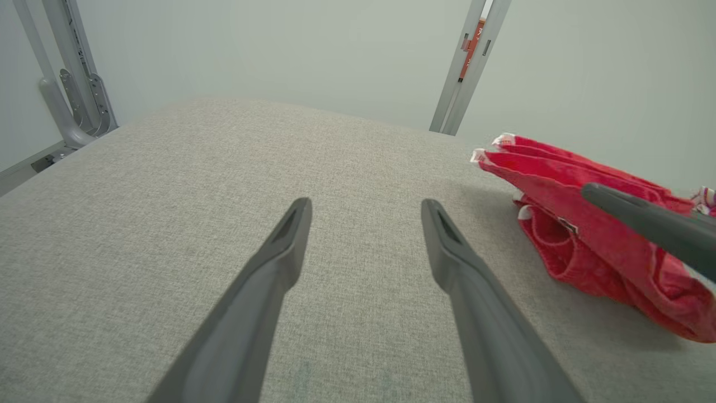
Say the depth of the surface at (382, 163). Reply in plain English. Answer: Maybe 336mm.
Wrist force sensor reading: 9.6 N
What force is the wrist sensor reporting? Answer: The wrist force sensor is reporting 9.6 N.
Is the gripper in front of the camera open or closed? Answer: It is open.
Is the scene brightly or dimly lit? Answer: The scene is brightly and fairly evenly lit.
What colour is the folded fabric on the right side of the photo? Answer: The folded fabric is red.
